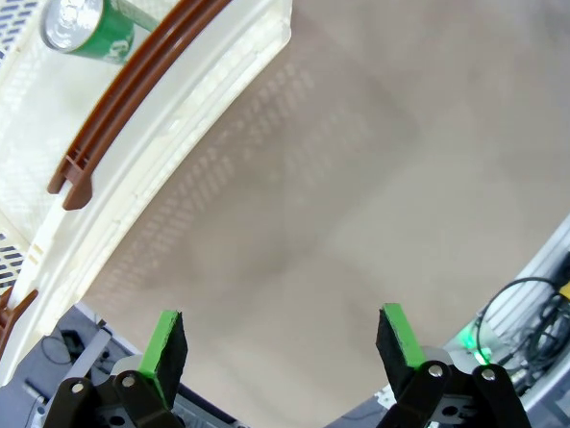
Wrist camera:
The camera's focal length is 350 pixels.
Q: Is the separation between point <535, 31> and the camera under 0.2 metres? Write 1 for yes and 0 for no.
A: 0
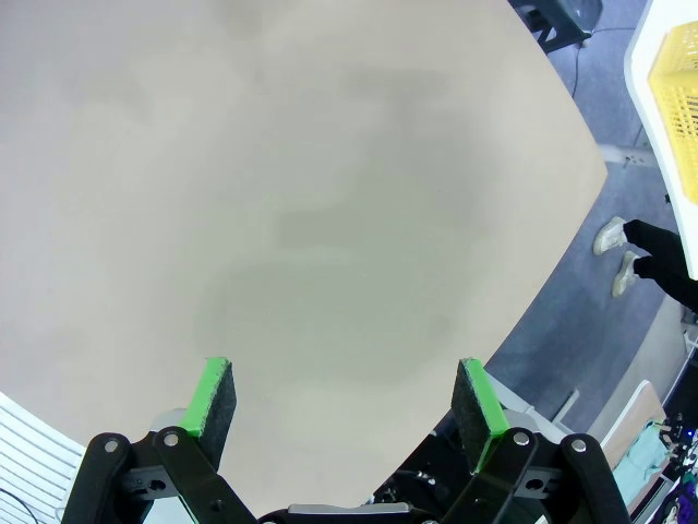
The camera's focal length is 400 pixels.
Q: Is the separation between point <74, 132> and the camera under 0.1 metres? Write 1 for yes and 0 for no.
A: 0
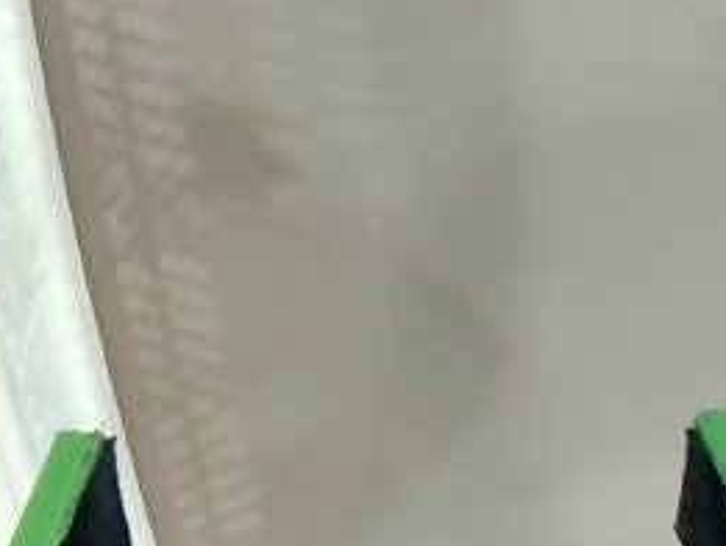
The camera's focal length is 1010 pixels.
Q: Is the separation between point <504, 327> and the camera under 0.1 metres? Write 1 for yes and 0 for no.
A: 0
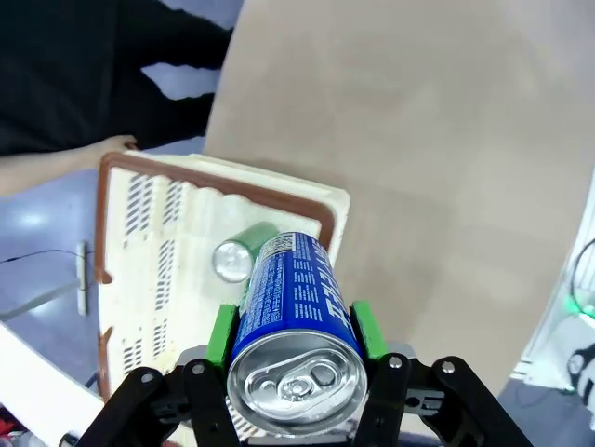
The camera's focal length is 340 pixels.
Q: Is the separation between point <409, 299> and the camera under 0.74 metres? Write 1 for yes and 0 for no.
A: 1
